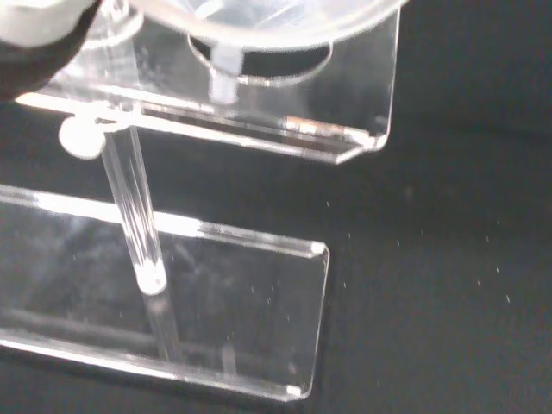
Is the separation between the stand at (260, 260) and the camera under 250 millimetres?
nope
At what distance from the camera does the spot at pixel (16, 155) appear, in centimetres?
36.7 centimetres
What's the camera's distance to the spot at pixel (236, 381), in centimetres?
27.9 centimetres
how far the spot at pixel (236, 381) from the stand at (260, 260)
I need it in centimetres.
7.6 centimetres
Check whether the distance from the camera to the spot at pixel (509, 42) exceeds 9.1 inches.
yep
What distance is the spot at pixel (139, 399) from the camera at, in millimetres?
272 millimetres
